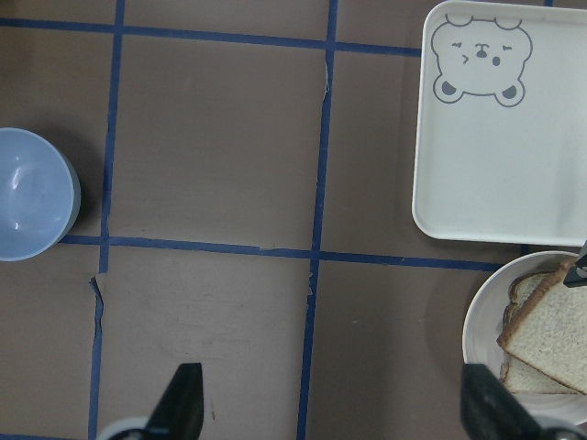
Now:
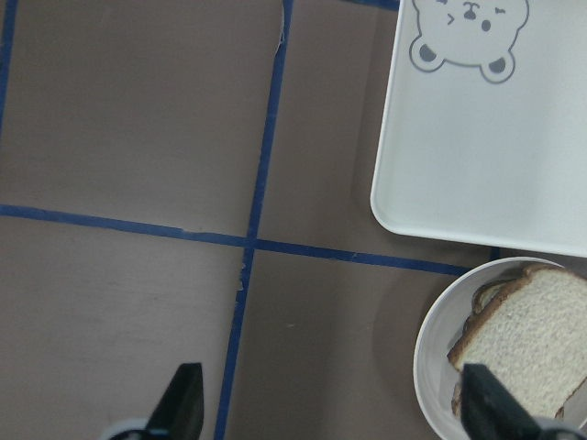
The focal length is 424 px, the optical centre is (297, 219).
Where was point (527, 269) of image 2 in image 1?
[564, 263]
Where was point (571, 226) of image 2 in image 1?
out of view
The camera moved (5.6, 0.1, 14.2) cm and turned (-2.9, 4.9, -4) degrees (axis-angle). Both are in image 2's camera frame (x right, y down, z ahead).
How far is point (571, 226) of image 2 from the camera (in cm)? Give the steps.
Same point in image 1: out of view, so can't triangulate
Depth ≈ 37.4 cm
